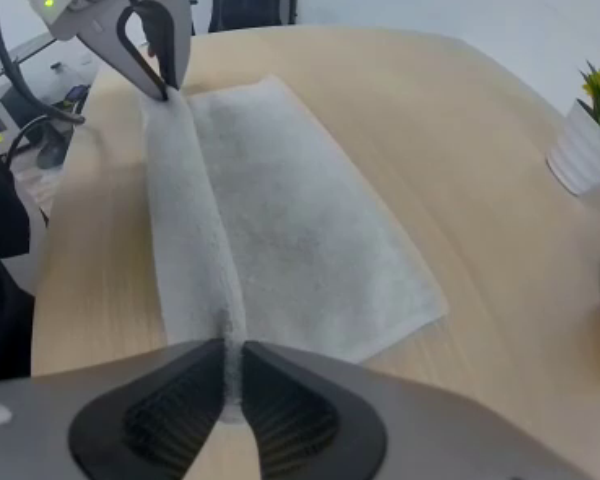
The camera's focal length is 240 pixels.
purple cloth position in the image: Purple cloth not found.
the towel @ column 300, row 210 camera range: 18.2 centimetres.
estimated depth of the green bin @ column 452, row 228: Green bin not visible.
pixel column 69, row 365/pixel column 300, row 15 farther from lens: Pixel column 300, row 15.
